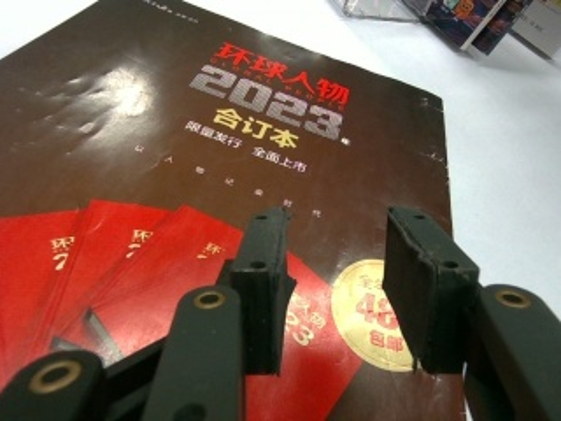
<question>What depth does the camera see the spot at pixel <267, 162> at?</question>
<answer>17.0 cm.</answer>
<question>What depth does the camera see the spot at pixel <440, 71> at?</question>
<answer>27.1 cm.</answer>
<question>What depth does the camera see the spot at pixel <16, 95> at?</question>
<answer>15.9 cm.</answer>
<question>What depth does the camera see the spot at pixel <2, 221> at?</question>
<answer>12.8 cm.</answer>
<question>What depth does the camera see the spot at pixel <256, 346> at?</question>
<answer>7.5 cm.</answer>
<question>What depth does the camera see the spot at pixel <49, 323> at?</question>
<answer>11.3 cm.</answer>
